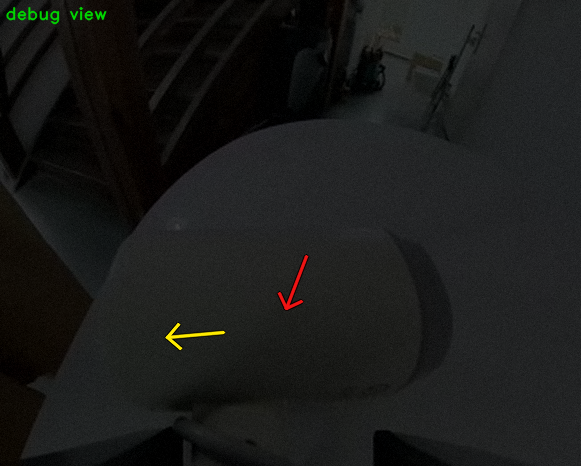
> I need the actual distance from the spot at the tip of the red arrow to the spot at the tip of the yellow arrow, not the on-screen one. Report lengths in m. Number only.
0.037
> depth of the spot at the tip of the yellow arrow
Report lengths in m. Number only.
0.070
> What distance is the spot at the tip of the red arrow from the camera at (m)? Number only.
0.075
